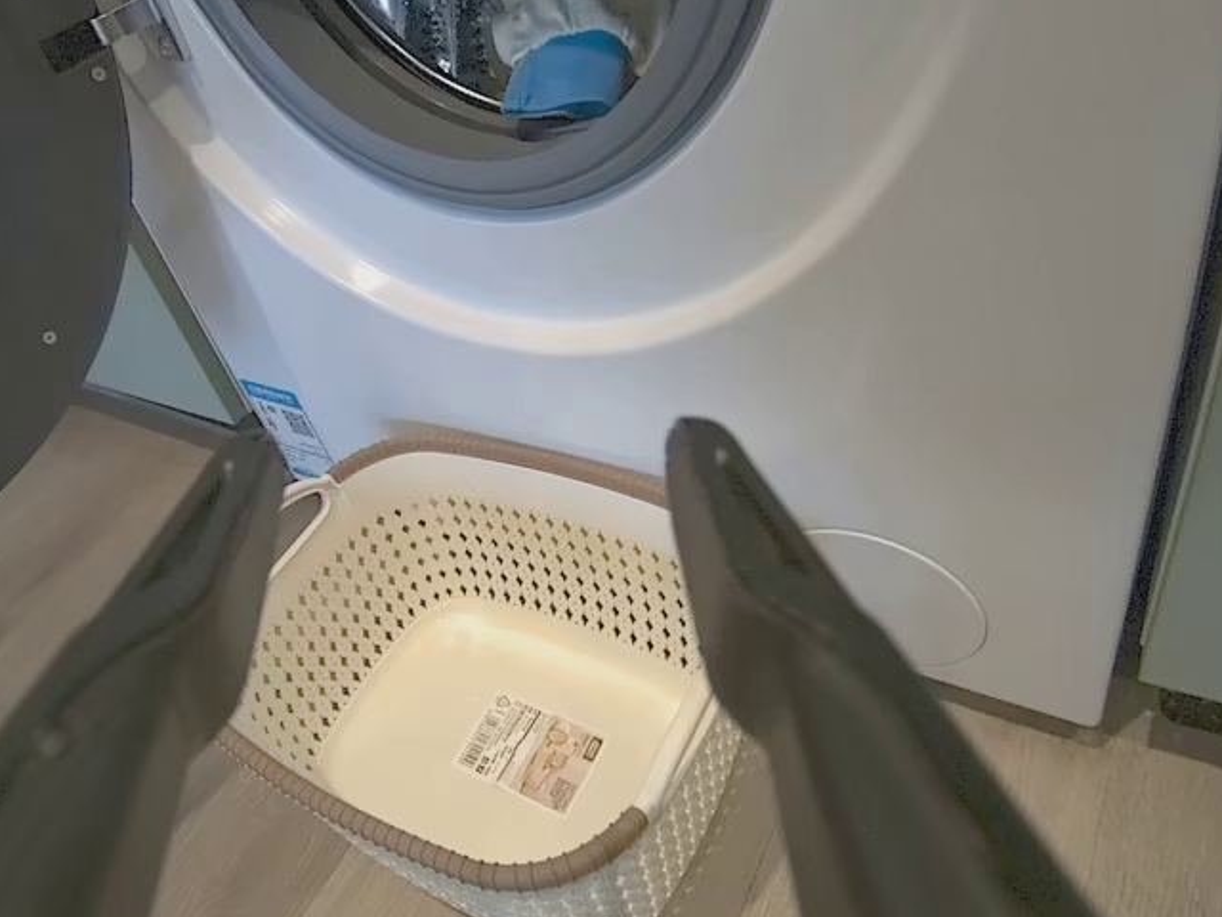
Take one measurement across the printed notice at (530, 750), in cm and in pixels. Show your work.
Physical span ≈ 7.4 cm
Edges: (478, 724), (586, 778)
Apparent span = √((586 - 478)² + (778 - 724)²) = 121 px
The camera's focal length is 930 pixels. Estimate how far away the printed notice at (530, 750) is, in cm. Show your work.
Distance = focal length · physical span / apparent span = 930 · 7.4 / 121 = 56.9 cm
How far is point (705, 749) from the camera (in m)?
0.423
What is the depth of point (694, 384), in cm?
45.0
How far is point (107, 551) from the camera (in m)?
0.853
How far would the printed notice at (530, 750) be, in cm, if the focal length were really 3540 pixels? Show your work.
Distance = focal length · physical span / apparent span = 3540 · 7.4 / 121 = 216.5 cm
